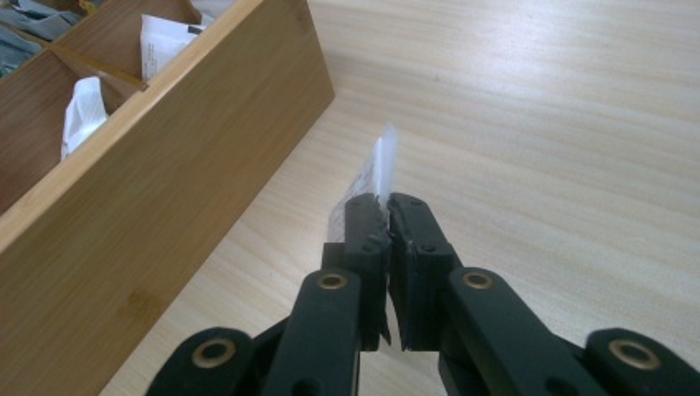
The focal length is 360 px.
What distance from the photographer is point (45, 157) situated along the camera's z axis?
0.550ft

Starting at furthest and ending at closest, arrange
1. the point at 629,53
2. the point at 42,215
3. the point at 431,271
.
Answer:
the point at 629,53
the point at 42,215
the point at 431,271

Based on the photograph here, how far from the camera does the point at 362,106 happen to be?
20.5cm

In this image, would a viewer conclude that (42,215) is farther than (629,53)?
No

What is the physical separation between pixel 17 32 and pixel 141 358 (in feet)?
0.519

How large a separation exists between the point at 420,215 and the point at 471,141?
0.102m

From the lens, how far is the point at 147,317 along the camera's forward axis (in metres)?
0.156

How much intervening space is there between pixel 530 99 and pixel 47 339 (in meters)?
0.231

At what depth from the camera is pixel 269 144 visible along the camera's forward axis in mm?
179

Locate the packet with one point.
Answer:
[375, 177]

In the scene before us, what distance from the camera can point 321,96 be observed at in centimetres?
20.0

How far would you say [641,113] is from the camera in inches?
6.69

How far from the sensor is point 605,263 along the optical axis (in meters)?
0.140

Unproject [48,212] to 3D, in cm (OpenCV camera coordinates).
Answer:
(-9.1, 0.4, 10.8)

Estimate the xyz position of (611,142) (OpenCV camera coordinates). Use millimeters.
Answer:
(122, -26, 165)

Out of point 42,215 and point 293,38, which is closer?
point 42,215

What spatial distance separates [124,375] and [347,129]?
15.6 centimetres

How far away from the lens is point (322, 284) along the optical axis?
0.070 meters
